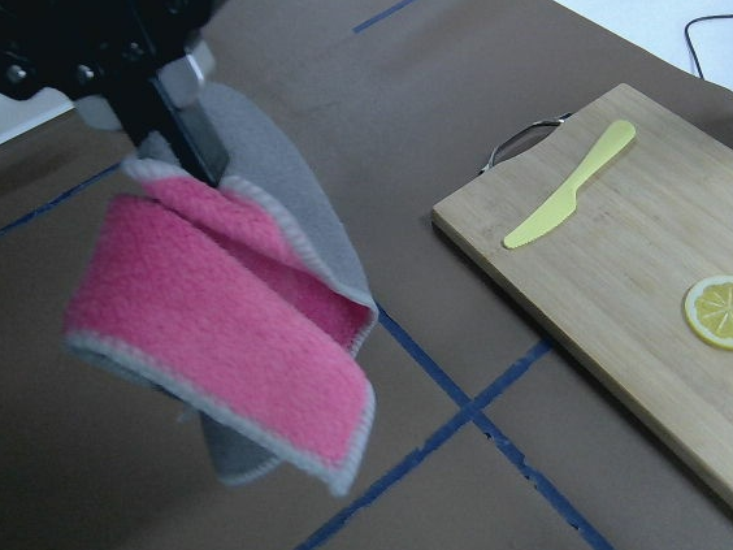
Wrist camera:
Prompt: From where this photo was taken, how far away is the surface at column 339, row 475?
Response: 190 millimetres

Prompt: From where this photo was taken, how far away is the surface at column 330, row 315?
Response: 250 millimetres

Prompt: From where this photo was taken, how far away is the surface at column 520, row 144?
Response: 564 millimetres

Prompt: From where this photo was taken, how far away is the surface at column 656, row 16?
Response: 796 millimetres

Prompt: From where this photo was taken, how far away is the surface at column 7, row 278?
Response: 528 millimetres

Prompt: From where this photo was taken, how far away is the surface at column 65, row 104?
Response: 645 millimetres

